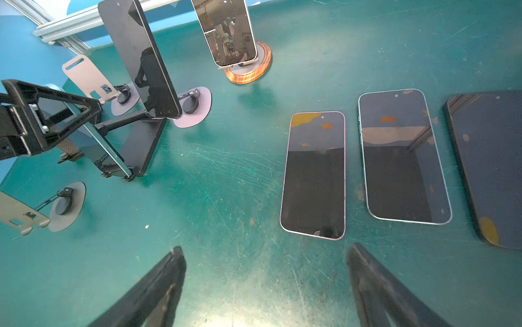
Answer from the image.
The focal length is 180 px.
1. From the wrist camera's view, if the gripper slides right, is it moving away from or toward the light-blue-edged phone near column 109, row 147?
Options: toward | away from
away from
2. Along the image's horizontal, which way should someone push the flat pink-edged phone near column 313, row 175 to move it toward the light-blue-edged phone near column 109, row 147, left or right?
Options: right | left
left
